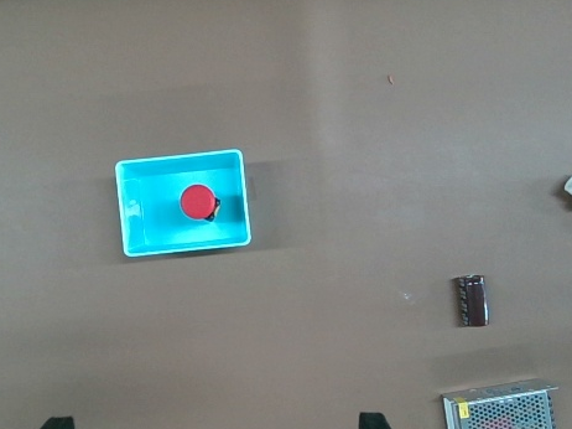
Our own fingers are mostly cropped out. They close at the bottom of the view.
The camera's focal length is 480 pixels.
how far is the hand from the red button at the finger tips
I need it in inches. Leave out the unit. 14.9
